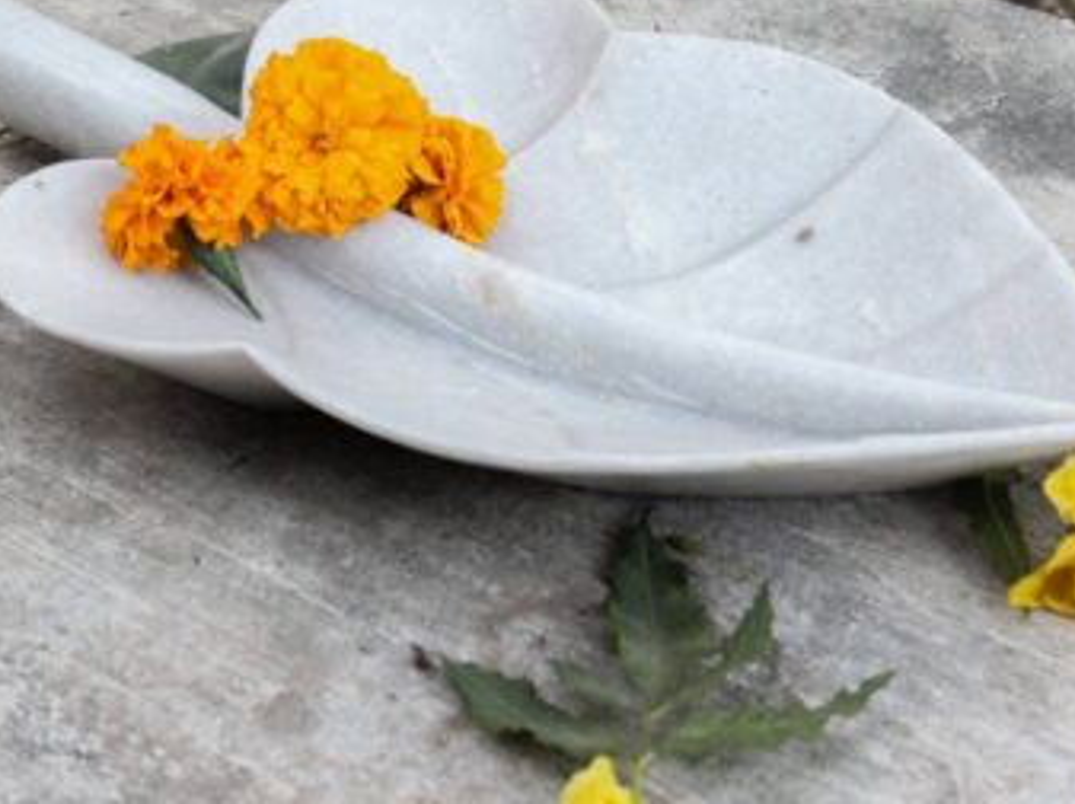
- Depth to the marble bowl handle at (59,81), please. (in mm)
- Approximately 1072 mm
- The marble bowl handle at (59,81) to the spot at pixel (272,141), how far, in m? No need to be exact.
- Approximately 0.09 m
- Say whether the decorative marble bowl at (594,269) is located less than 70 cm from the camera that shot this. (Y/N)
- N
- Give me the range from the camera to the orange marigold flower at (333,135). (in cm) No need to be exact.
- Approximately 101 cm
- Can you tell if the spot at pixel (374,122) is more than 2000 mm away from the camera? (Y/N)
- N
